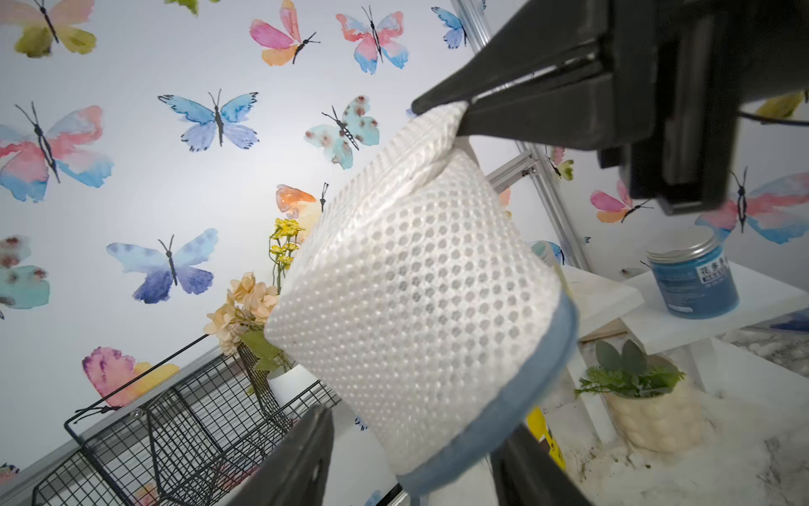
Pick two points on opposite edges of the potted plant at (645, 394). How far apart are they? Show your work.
True size: about 10.8 cm
Edge pixels: (619, 426), (672, 363)
Size in pixels = sqrt((672 - 619)^2 + (426 - 363)^2) = 82 px
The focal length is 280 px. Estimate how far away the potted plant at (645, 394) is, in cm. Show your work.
Distance from the camera = focal length * true size / size in pixels = 280 * 10.8 / 82 = 36.9 cm
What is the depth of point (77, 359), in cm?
39.7
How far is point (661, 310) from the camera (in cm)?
36.9
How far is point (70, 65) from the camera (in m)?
0.404
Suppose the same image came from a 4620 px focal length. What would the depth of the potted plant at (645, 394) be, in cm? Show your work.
Distance from the camera = focal length * true size / size in pixels = 4620 * 10.8 / 82 = 608.5 cm
